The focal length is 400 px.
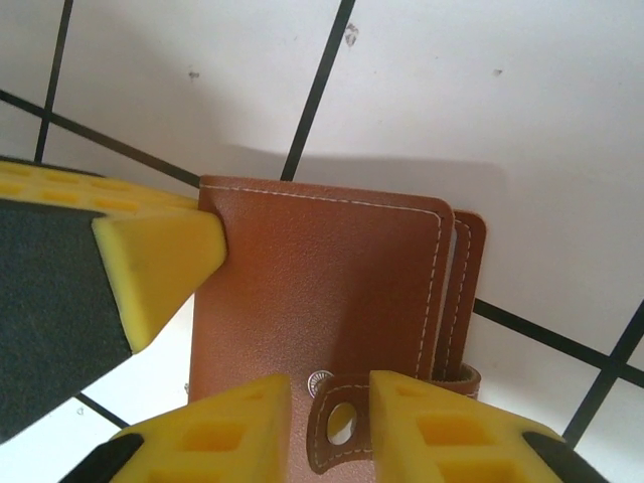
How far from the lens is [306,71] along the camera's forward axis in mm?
115

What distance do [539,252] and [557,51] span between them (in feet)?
0.160

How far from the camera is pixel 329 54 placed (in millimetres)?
112

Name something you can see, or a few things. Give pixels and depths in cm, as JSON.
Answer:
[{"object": "strap", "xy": [342, 433], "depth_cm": 9.4}]

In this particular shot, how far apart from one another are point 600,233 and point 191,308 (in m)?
0.123

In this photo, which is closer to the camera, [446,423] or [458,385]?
[446,423]

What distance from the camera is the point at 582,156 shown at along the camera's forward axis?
0.096 m

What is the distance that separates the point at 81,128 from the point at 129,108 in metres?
0.023

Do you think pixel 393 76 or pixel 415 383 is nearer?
pixel 415 383

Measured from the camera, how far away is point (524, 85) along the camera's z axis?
9.8 cm

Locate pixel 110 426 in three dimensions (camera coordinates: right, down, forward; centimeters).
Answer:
(-8.3, 7.1, 15.5)

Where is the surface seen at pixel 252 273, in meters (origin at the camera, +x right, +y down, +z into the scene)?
(-0.019, 0.008, 0.110)

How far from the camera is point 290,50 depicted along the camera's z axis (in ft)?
0.378

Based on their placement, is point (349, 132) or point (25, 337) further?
point (349, 132)

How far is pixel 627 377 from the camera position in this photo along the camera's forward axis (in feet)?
0.322

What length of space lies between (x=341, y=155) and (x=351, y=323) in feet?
0.156

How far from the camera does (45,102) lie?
147mm

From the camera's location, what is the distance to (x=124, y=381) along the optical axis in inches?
5.92
